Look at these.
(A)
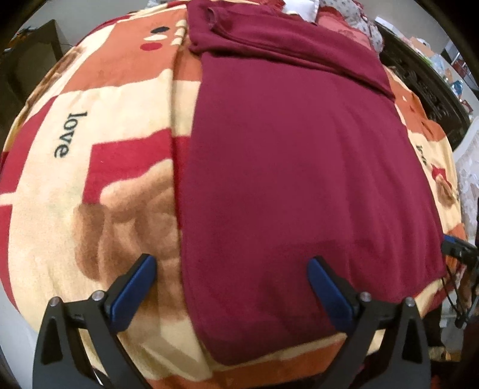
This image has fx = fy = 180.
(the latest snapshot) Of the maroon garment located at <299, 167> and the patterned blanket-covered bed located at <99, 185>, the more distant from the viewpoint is the maroon garment.
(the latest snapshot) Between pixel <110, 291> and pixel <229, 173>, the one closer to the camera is pixel <110, 291>.
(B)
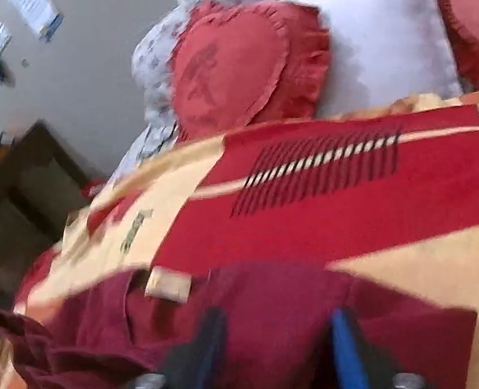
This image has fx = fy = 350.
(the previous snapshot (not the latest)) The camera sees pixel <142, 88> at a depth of 14.4 cm.
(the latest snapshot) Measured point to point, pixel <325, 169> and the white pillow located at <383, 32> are 37.3 cm apart.
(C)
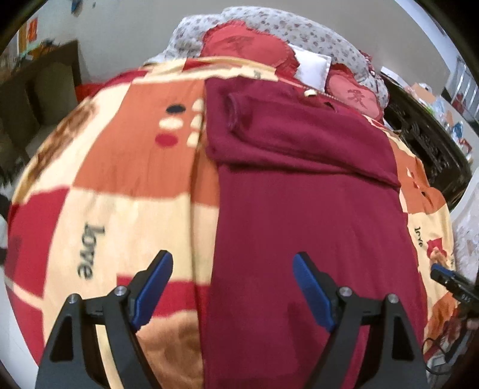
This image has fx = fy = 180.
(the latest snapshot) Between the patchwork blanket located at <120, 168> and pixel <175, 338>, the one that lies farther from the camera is the patchwork blanket located at <120, 168>.
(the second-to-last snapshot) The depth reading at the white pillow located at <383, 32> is 51.4 cm.
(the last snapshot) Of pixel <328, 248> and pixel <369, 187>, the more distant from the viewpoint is pixel <369, 187>.
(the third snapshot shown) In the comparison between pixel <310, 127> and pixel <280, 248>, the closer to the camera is pixel <280, 248>.
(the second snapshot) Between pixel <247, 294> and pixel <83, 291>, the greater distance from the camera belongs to pixel <83, 291>.
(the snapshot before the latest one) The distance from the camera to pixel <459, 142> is 23.8 cm.
